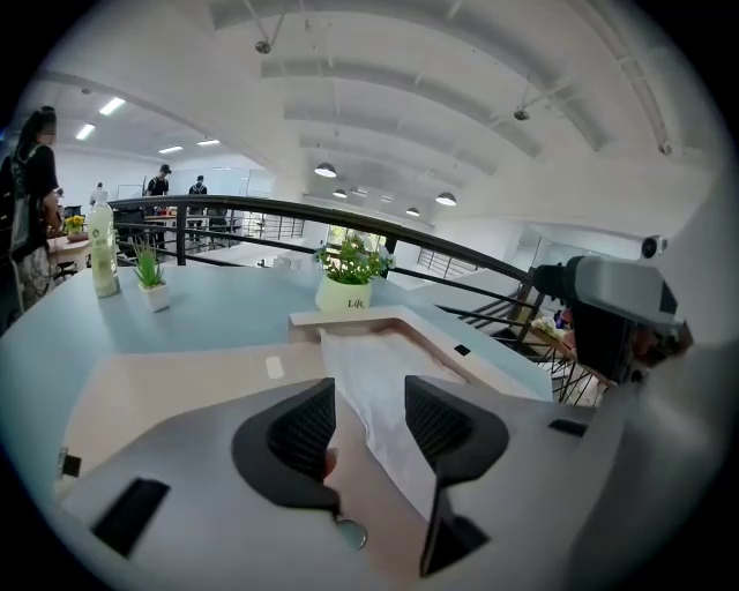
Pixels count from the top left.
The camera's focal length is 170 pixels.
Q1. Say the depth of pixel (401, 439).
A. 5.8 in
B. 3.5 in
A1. A

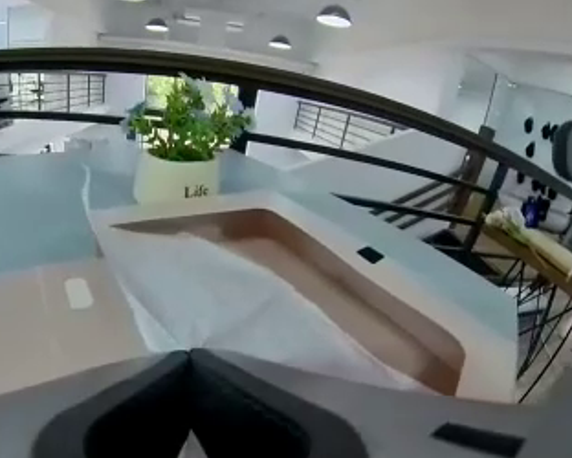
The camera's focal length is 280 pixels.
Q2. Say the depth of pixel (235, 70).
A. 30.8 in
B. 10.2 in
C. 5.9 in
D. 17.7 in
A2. A

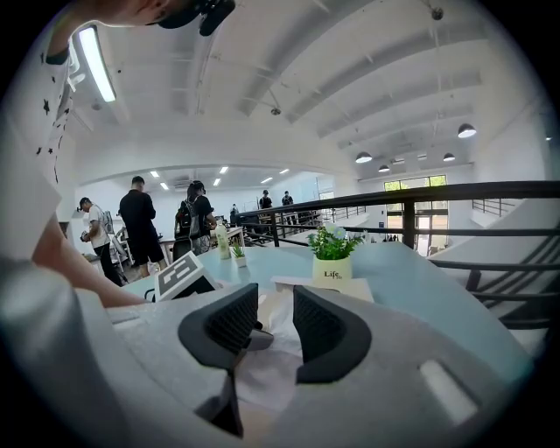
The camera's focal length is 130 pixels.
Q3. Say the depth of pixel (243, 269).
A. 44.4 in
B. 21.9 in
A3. B

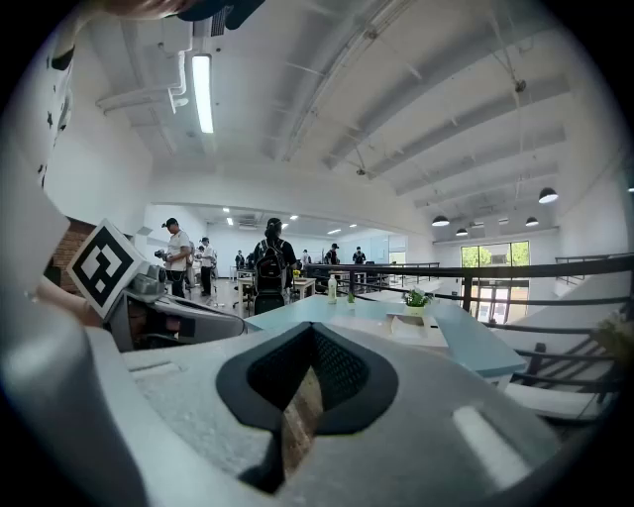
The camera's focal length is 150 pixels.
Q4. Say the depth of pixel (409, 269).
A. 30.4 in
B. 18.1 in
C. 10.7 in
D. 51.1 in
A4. D

